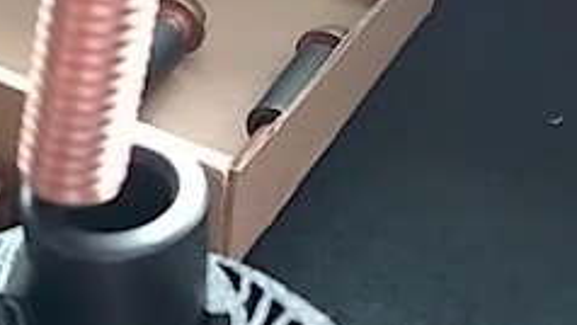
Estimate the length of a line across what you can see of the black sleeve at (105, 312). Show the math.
Physical span ≈ 1.9 cm
Endpoints: (30, 315), (204, 309)
Span in pixels = sqrt((204 - 30)^2 + (315 - 309)^2) = 174 px
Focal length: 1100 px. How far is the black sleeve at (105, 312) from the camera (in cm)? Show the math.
Depth = focal length * physical span / span in pixels = 1100 * 1.9 / 174 = 12.0 cm
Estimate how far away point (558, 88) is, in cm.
35.5
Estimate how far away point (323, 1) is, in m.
0.383
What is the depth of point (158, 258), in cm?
11.0
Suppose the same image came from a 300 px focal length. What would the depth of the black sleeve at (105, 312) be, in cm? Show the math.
Depth = focal length * physical span / span in pixels = 300 * 1.9 / 174 = 3.3 cm
